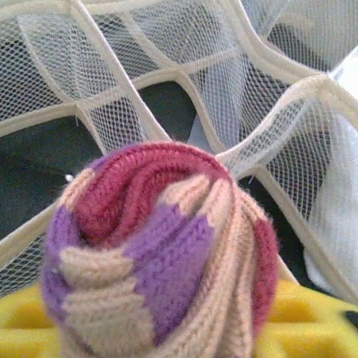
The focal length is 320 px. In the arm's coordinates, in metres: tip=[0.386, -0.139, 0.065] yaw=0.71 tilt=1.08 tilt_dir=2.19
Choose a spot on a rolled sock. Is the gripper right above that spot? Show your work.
Rolled sock: pixel (159, 235)
Spot straight below the gripper: (164, 280)
Gap right in the picture: about -0.007 m
Gap up in the picture: about -0.002 m
Picture right, in the arm's axes = (cos(yaw), sin(yaw)) = (cos(0.71), sin(0.71)) = (0.758, 0.652)
Picture up, in the arm's axes = (-sin(yaw), cos(yaw)) = (-0.652, 0.758)
Move = gap right * picture right + gap up * picture up = -0.007 * (0.758, 0.652) + (-0.002) * (-0.652, 0.758) = (-0.004, -0.006) m
Target = tip + move = (0.386, -0.139) + (-0.004, -0.006) = (0.382, -0.145) m
Length of the move = sqrt((-0.004)^2 + (-0.006)^2) = 0.007 m
Lined up (within 0.02 m)? 0.007 < 0.02, so yes
